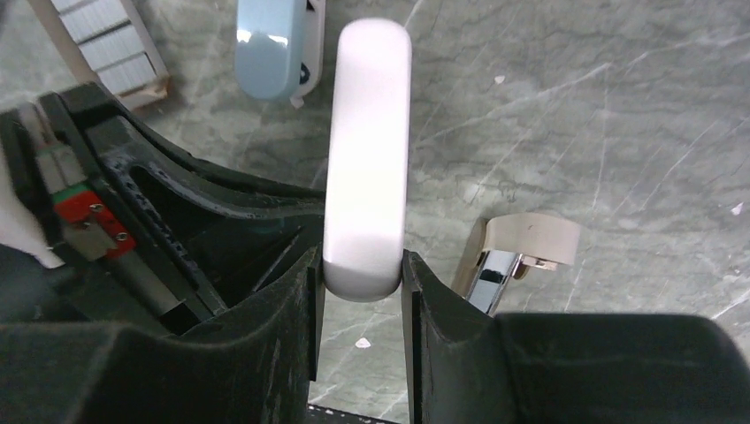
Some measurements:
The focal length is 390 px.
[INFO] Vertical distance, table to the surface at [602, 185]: 0 cm
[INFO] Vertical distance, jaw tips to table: 6 cm
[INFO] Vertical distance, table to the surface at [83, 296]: 12 cm
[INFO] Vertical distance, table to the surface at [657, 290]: 0 cm
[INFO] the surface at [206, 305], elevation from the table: 10 cm
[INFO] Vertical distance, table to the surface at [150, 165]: 11 cm
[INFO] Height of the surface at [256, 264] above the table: 7 cm
